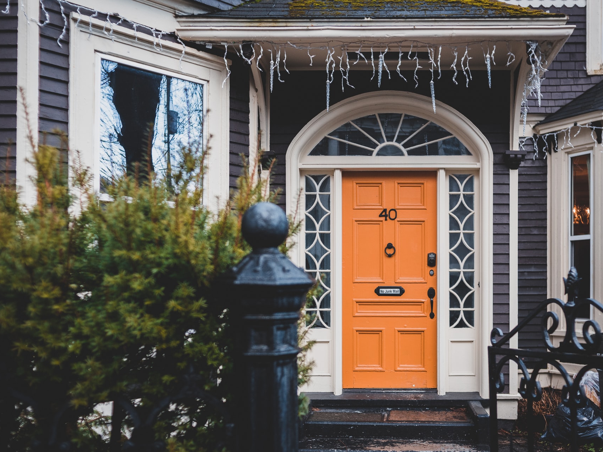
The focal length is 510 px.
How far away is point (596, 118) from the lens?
531 centimetres

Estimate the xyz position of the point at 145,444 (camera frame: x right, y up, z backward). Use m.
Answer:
(-0.47, -0.66, -1.55)

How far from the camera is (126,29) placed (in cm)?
410

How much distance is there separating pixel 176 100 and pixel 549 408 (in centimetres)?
492

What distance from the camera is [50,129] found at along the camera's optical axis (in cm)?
372

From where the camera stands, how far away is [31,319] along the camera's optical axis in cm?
168

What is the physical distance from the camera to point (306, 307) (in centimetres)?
233

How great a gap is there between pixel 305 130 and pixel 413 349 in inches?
101

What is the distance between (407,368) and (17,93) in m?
4.31

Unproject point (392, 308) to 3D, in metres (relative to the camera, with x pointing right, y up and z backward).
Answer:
(0.98, -0.88, -5.45)

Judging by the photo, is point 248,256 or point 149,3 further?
point 149,3

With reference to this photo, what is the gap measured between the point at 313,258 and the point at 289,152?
3.76ft

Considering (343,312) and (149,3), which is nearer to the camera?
(149,3)

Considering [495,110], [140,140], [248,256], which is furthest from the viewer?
[495,110]

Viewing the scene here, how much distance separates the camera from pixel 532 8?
5.46m

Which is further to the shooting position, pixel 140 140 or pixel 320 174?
pixel 320 174

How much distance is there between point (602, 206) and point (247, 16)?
4.11 metres

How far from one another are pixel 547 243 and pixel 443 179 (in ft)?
5.14

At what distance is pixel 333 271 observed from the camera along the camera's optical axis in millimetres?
5428

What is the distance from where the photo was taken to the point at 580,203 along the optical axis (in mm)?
5739

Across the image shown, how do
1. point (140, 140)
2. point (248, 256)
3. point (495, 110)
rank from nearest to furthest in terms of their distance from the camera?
point (248, 256)
point (140, 140)
point (495, 110)

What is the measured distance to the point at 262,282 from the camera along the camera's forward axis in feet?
4.62

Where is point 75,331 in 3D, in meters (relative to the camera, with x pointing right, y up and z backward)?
(-0.70, -0.33, -1.62)
